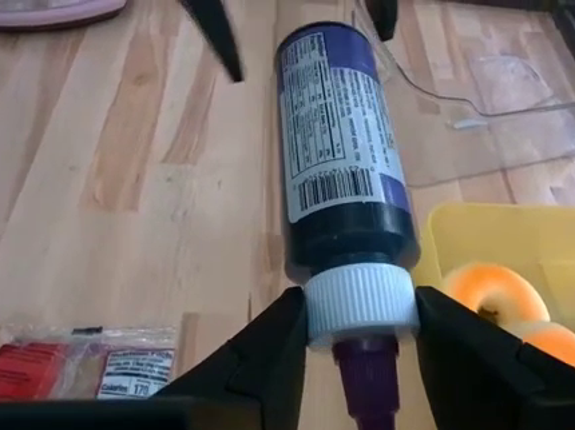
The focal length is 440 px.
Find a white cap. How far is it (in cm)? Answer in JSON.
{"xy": [361, 301], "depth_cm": 9.1}
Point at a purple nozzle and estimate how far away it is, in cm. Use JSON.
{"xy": [364, 354], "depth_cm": 9.3}
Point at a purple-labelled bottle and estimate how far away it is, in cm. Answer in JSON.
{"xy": [352, 249], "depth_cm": 9.7}
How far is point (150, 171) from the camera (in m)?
0.349
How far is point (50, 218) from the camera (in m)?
0.316
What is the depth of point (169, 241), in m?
0.319
